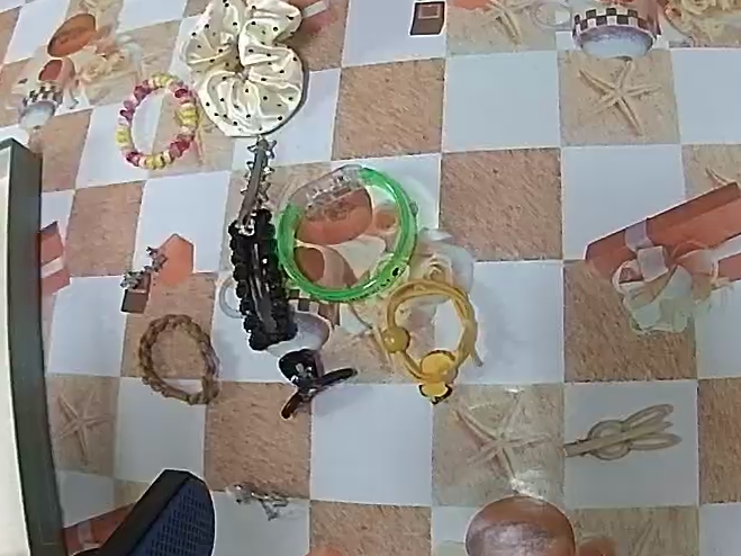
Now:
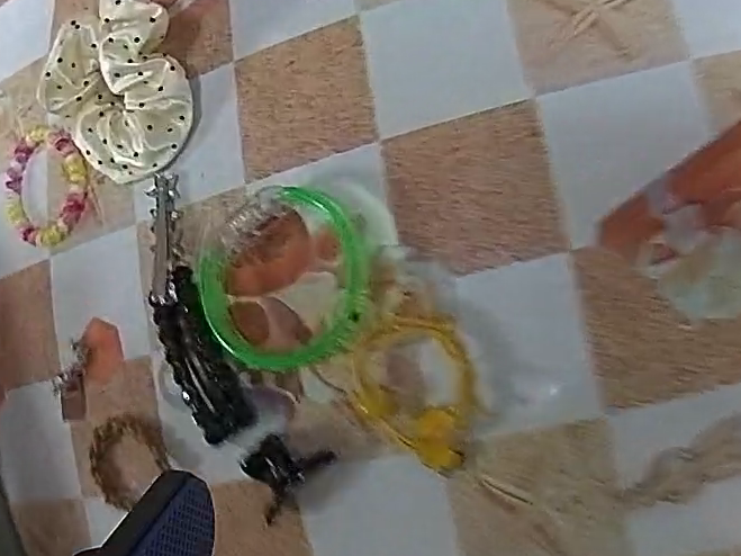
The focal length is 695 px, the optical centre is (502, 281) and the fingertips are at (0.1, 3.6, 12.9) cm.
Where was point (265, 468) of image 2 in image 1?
[294, 372]
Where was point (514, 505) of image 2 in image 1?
[482, 439]
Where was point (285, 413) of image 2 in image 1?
[320, 335]
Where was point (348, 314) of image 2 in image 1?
[388, 272]
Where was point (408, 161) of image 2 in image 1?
[460, 173]
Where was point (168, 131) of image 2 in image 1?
[278, 105]
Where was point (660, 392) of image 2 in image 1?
[610, 375]
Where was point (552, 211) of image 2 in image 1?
[557, 230]
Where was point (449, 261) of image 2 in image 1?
[473, 249]
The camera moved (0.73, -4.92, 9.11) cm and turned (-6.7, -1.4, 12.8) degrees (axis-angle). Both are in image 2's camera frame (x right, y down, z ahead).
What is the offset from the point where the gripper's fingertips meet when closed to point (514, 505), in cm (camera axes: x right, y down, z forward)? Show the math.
In image 1: (482, 439)
Lens distortion: small
Without the rotation = (482, 439) rotated by (6.7, 1.4, -12.8) degrees = (525, 355)
Shift in y = 355 - 505 = -150 px
Pixels from centre = 355 - 281 = 74 px
Depth = (focal length * move down - pixels from centre * move ahead) / shift = (695 * (-4.92) - 74 * 9.11) / (-150) = (-3419.4 - 674.14) / (-150) = -4093.54 / (-150) = 27.3 cm
Right of the camera: about 0.5 cm
Down from the camera: about 9.2 cm
From the fingertips = (right, down, depth) - fingertips = (0.5, 9.2, 27.3) - (0.1, 3.6, 12.9) = (0.4, 5.6, 14.4) cm
Between the fingers? no
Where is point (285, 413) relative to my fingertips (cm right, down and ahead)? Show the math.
In image 1: (320, 335)
Lens distortion: small
Without the rotation = (320, 335) rotated by (6.7, 1.4, -12.8) degrees = (346, 291)
Shift in y = 291 - 413 = -122 px
Pixels from centre = 291 - 281 = 10 px
Depth = (focal length * move down - pixels from centre * move ahead) / shift = (695 * (-4.92) - 10 * 9.11) / (-122) = (-3419.4 - 91.1) / (-122) = -3510.5 / (-122) = 28.8 cm
Right of the camera: about -9.5 cm
Down from the camera: about 5.8 cm
From the fingertips = (right, down, depth) - fingertips = (-9.5, 5.8, 28.8) - (0.1, 3.6, 12.9) = (-9.6, 2.2, 15.9) cm
Between the fingers? no
